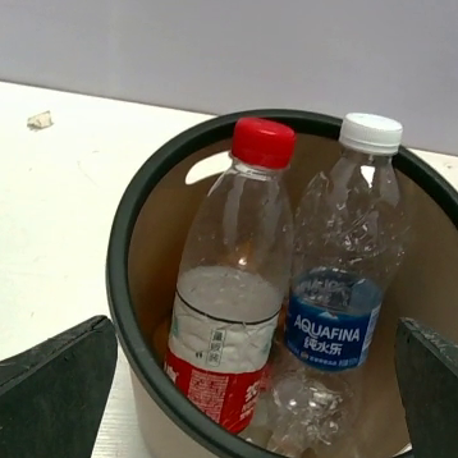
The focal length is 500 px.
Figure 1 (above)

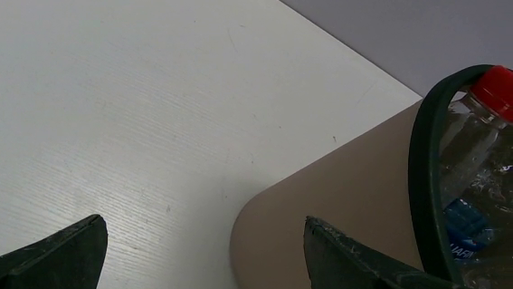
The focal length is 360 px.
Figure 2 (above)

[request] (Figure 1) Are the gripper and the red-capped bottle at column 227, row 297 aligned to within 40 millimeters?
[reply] No.
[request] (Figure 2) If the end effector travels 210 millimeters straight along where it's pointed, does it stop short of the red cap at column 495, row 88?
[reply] No.
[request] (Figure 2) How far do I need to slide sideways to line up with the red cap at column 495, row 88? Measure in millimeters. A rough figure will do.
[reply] Probably 166 millimeters to the right.
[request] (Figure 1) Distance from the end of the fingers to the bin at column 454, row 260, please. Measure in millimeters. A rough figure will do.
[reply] Close to 176 millimeters.
